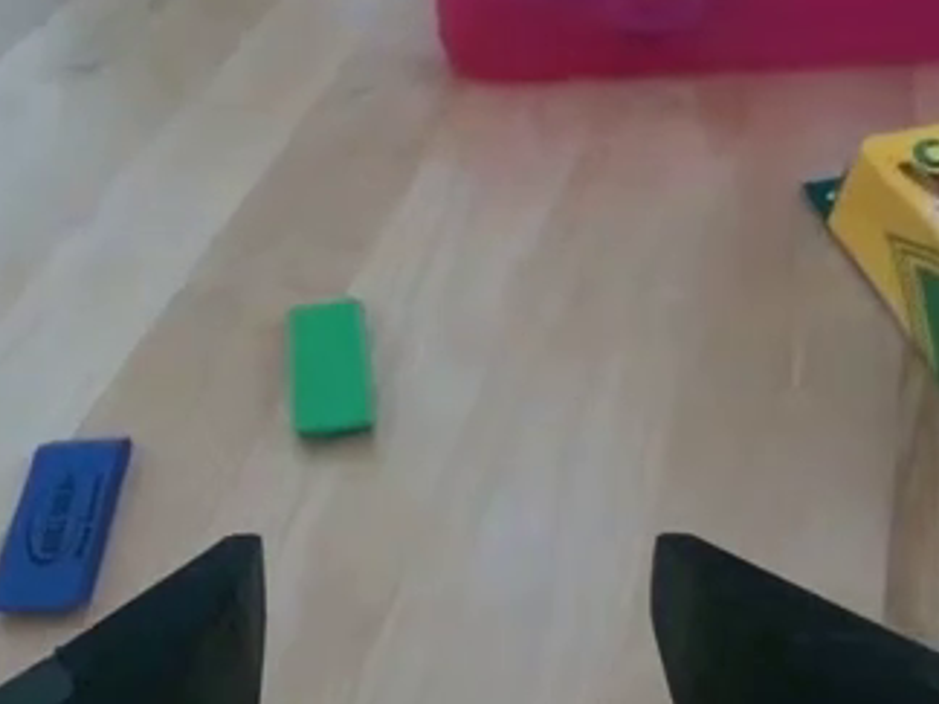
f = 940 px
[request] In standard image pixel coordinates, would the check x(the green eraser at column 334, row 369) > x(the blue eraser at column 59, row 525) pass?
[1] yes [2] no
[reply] 1
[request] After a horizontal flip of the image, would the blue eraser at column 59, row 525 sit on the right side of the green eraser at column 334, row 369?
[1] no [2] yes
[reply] 2
